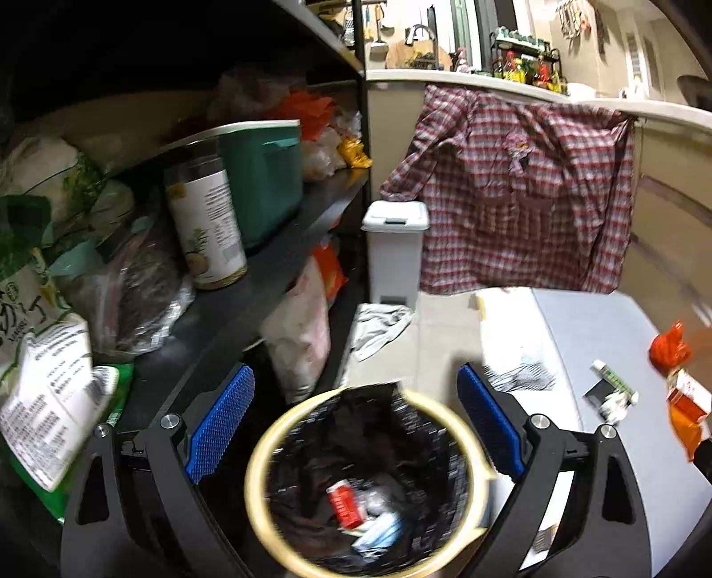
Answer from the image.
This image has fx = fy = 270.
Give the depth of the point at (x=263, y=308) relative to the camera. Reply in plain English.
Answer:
It's about 28.0 cm away.
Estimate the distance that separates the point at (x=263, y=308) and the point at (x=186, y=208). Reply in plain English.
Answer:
13.2 cm
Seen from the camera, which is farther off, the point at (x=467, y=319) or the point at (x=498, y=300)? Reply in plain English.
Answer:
The point at (x=467, y=319).
